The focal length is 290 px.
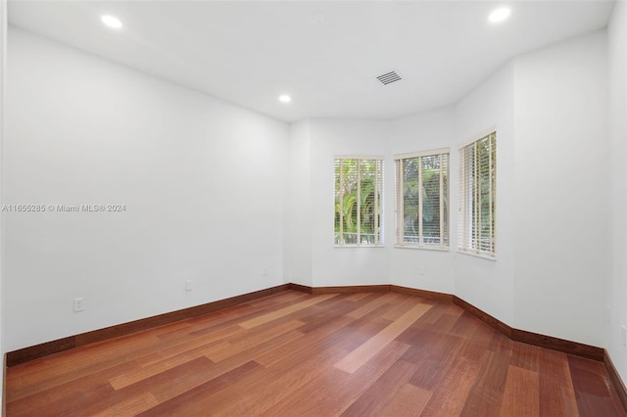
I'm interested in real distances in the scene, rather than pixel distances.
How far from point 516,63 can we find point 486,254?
209 centimetres

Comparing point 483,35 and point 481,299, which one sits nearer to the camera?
point 483,35

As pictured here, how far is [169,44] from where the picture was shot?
277 cm

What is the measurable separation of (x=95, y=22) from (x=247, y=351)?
3158 millimetres

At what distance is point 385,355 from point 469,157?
283 centimetres

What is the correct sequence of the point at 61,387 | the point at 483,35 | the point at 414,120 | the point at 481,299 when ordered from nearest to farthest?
the point at 61,387 < the point at 483,35 < the point at 481,299 < the point at 414,120

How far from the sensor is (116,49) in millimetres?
2852

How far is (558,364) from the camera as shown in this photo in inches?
98.5

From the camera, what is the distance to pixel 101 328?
2.93 metres

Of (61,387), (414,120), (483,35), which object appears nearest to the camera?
(61,387)

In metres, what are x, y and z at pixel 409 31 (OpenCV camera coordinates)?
(0.85, -1.55, 2.58)

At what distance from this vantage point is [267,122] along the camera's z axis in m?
4.78

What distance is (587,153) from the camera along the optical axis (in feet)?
8.58

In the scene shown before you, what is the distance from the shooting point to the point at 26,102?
255cm

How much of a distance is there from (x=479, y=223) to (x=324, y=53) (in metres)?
2.75

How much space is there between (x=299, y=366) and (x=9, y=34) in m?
3.71

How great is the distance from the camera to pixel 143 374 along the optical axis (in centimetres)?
234

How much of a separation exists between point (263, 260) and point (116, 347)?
2179 mm

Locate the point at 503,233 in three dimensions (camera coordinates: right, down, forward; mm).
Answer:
(2036, 268, 3150)

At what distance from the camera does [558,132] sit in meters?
2.74

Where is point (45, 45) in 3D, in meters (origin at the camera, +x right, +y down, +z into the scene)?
(-2.42, -1.47, 2.65)

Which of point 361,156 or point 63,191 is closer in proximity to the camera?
point 63,191

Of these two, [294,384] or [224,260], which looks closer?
[294,384]
